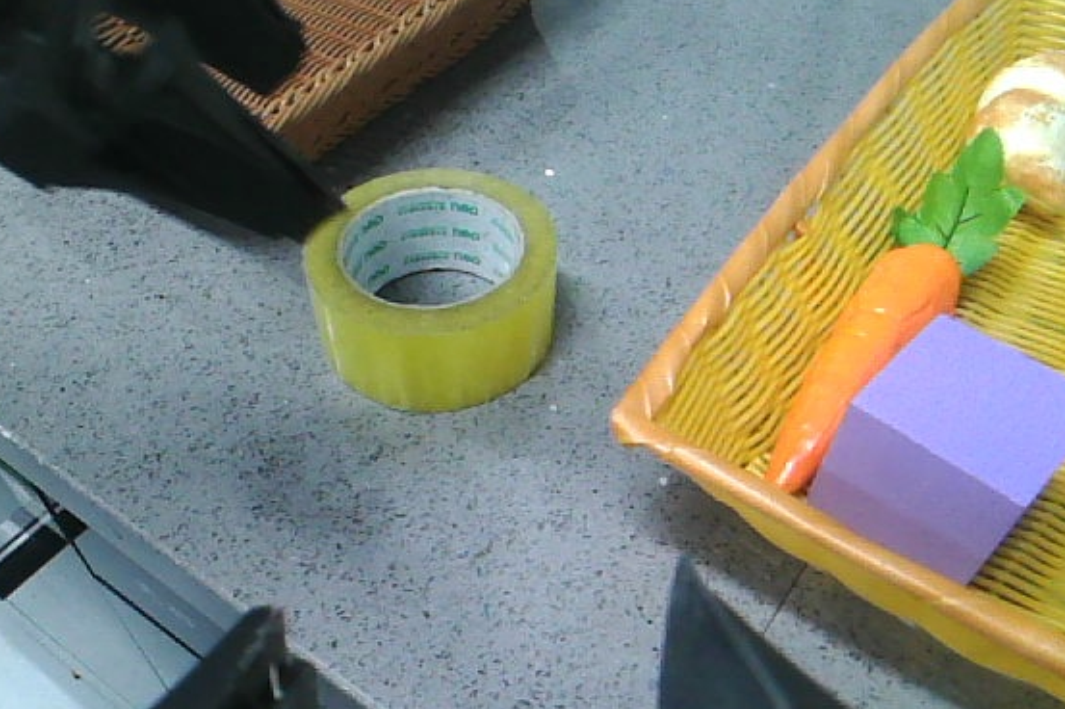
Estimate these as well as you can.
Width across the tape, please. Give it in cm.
10.2 centimetres.
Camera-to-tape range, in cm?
38.8 centimetres.
